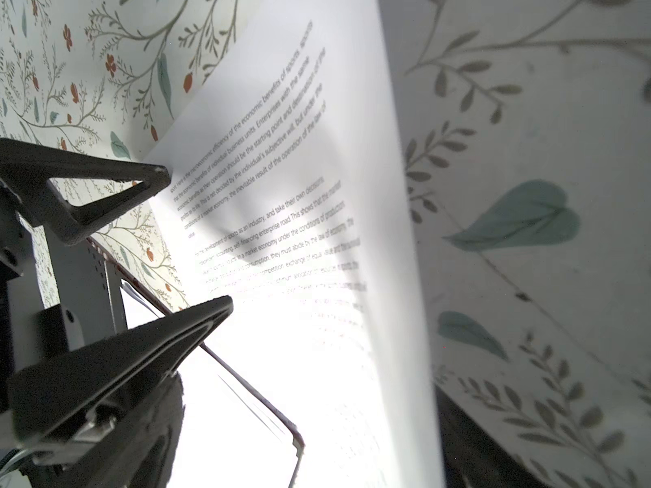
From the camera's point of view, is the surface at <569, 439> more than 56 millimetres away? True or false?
True
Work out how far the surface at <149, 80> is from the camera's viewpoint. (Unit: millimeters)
162
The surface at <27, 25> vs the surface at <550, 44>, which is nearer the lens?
surface at <550, 44>
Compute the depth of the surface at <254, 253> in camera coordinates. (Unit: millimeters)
151
